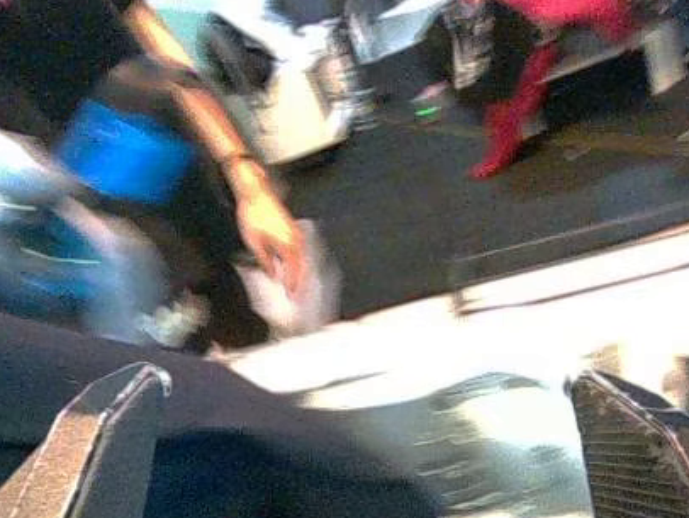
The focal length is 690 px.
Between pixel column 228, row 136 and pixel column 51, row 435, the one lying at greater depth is pixel column 228, row 136.
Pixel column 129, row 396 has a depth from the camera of 3in.
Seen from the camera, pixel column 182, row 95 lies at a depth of 35in.
